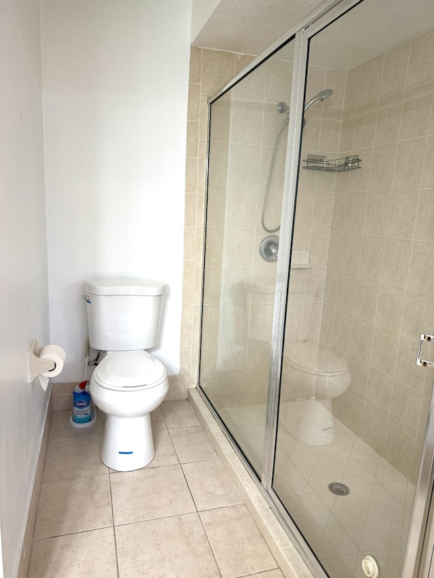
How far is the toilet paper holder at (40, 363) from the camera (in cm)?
154.4
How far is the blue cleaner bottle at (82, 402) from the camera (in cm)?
244.9
